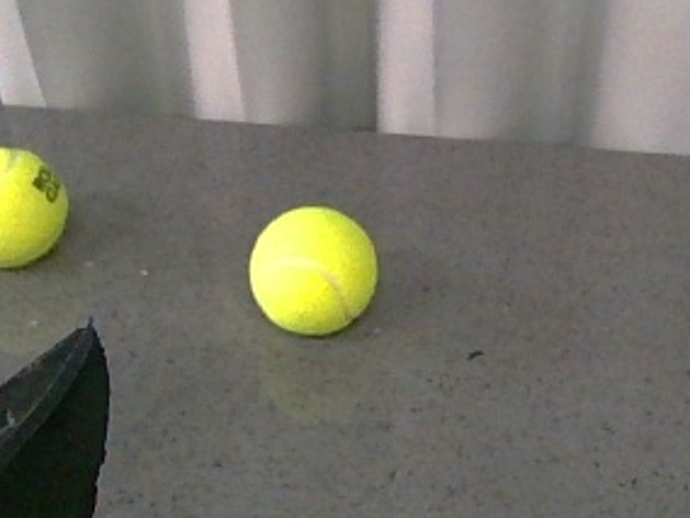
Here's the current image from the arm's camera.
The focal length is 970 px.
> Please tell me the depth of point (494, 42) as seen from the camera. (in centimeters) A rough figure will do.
It's about 66 cm away.
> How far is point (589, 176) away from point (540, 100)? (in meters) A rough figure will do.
Close to 0.07 m.
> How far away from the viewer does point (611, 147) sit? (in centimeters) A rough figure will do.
70 cm from the camera.
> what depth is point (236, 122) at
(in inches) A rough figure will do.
Its depth is about 29 in.
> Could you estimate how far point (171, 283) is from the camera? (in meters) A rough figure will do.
It's roughly 0.57 m from the lens.
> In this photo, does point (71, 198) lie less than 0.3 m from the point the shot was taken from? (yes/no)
No
